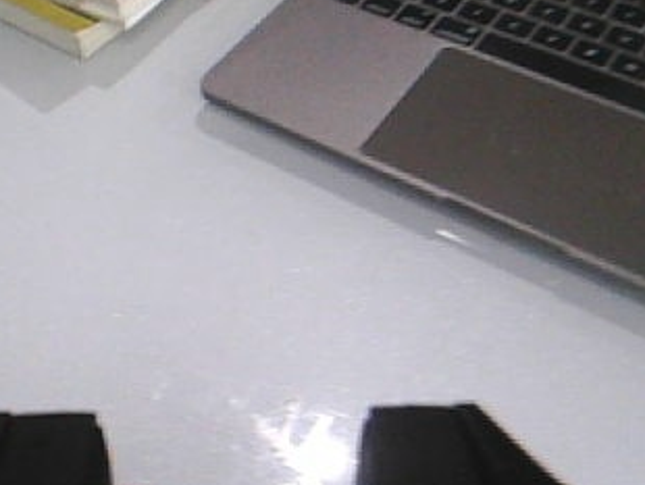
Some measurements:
Report the depth value at the point at <53, 215>. Tell me briefly.
Somewhere near 42.0 cm.
I want the one farther from the camera, the point at <86, 436> or the point at <413, 279>. Tell me briefly.
The point at <413, 279> is further.
How far from the camera would you say the point at <489, 221> is? Tell me briefly.
The depth is 42.8 cm.
What's the camera's distance to the point at <281, 105>? Tell me briefly.
It's about 45.7 cm away.
How far back from the lens is the point at <502, 223>? Tell me briefly.
Maybe 42.3 cm.
